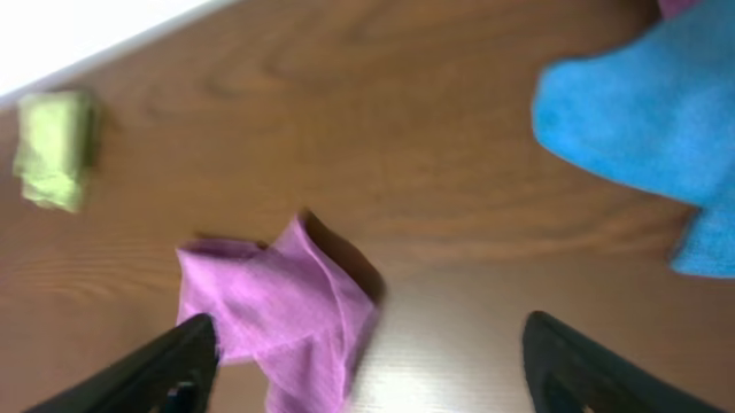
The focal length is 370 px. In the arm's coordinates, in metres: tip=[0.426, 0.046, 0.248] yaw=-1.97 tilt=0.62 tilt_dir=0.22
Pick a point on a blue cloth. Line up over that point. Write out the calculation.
Blue cloth: pixel (634, 107)
Where the gripper would land: (476, 262)
Error right in the picture ≈ 0.116 m
Error up in the picture ≈ 0.119 m
Picture right, in the arm's axes = (cos(yaw), sin(yaw)) = (cos(-1.97), sin(-1.97)) = (-0.389, -0.921)
Picture up, in the arm's axes = (-sin(yaw), cos(yaw)) = (0.921, -0.389)
Move = error right × picture right + error up × picture up = 0.116 × (-0.389, -0.921) + 0.119 × (0.921, -0.389) = (0.064, -0.153) m
Target = tip + move = (0.426, 0.046) + (0.064, -0.153) = (0.490, -0.107) m
Distance to move = √(0.064² + (-0.153)²) = 0.166 m
Lined up to begin with (within 0.02 m)? 0.166 ≥ 0.02, so no
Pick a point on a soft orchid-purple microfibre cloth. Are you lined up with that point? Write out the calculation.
Soft orchid-purple microfibre cloth: pixel (292, 311)
Where the gripper would land: (476, 262)
Error right in the picture ≈ -0.190 m
Error up in the picture ≈ -0.059 m
Picture right, in the arm's axes = (cos(yaw), sin(yaw)) = (cos(-1.97), sin(-1.97)) = (-0.389, -0.921)
Picture up, in the arm's axes = (-sin(yaw), cos(yaw)) = (0.921, -0.389)
Move = error right × picture right + error up × picture up = -0.190 × (-0.389, -0.921) + (-0.059) × (0.921, -0.389) = (0.020, 0.198) m
Target = tip + move = (0.426, 0.046) + (0.020, 0.198) = (0.446, 0.244) m
Distance to move = √(0.020² + 0.198²) = 0.199 m
Lined up (within 0.02 m)? 0.199 ≥ 0.02, so no
